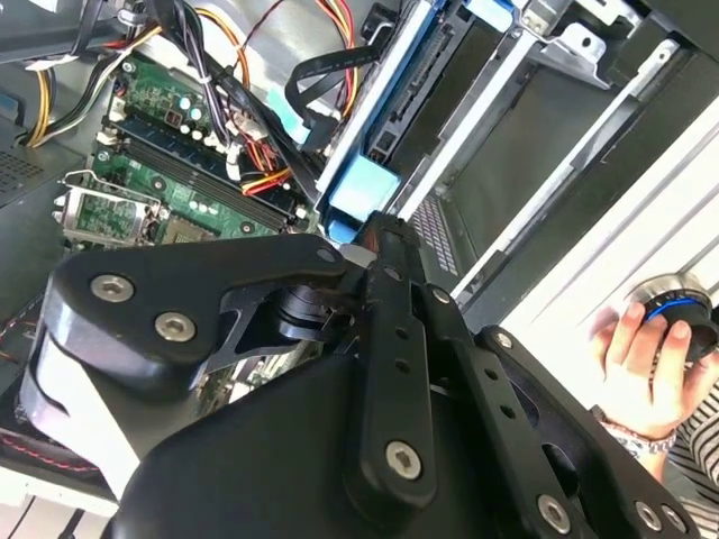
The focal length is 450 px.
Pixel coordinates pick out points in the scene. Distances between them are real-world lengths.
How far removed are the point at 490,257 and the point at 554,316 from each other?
265 millimetres

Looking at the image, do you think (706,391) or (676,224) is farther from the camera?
(706,391)

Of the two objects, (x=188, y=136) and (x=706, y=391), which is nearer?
(x=188, y=136)

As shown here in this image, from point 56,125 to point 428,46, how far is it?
278mm

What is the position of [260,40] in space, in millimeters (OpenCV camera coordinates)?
(-67, -157, 306)

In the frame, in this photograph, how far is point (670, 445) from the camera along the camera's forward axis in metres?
0.446

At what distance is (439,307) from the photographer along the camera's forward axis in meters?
0.119

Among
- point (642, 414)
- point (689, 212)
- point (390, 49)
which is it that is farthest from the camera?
point (642, 414)

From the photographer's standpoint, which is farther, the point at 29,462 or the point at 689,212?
the point at 689,212

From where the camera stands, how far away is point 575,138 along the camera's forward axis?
20.7cm

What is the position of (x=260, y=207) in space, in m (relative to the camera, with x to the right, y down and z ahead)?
(-0.075, -0.046, 0.343)

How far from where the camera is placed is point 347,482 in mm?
62

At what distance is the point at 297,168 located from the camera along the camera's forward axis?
263 mm

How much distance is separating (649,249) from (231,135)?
356mm

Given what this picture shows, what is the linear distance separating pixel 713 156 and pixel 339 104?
296mm

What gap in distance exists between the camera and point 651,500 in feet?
0.269

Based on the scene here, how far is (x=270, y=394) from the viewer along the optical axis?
7.1 cm

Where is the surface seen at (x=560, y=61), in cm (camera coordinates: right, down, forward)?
(9.1, -9.2, 19.8)

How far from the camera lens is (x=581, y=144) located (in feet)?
0.563

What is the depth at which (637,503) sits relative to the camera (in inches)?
3.13

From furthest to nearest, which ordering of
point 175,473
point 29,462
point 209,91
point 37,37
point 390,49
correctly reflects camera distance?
1. point 29,462
2. point 209,91
3. point 37,37
4. point 390,49
5. point 175,473

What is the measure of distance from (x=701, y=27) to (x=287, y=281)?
15.8 centimetres

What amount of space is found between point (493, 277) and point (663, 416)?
1.027 feet
